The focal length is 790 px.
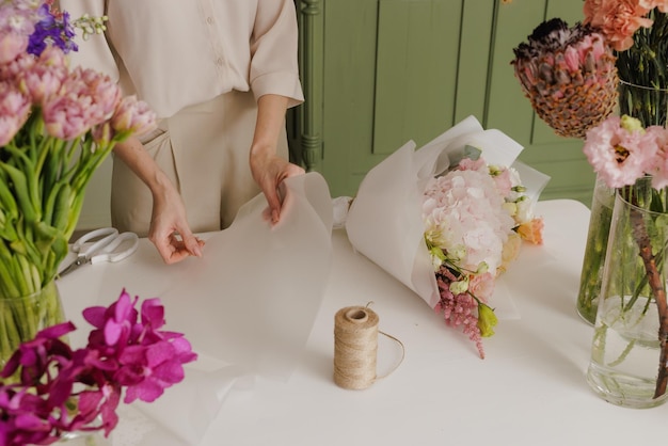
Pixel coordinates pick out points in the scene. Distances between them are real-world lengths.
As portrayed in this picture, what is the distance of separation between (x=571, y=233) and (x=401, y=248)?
1.44 feet

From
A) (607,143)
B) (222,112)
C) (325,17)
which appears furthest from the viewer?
(325,17)

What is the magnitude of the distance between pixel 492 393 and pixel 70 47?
719 mm

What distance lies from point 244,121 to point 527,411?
3.29 feet

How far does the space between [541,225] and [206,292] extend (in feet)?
2.09

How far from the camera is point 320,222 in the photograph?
131cm

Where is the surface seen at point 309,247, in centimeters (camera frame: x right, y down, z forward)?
(-4, 4, 130)

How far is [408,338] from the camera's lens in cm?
123

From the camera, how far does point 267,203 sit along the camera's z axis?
1483 mm

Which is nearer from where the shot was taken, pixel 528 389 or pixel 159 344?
pixel 159 344

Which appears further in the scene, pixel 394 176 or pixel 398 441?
pixel 394 176

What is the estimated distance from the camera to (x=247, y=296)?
1293 mm

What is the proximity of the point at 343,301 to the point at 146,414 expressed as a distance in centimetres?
40

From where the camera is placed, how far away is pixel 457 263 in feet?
4.19

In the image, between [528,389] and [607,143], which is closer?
[607,143]

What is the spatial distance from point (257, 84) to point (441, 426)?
0.92m

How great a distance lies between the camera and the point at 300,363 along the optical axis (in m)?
1.17

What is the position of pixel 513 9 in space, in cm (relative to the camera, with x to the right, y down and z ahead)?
(62, -74, 271)

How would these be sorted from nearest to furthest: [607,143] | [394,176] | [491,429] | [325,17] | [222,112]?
[607,143] < [491,429] < [394,176] < [222,112] < [325,17]

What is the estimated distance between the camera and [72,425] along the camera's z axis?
68 centimetres

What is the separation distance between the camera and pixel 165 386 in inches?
29.6

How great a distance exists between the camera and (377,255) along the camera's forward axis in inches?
53.7

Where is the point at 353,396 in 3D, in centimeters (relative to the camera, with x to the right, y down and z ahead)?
(3, 24, 111)
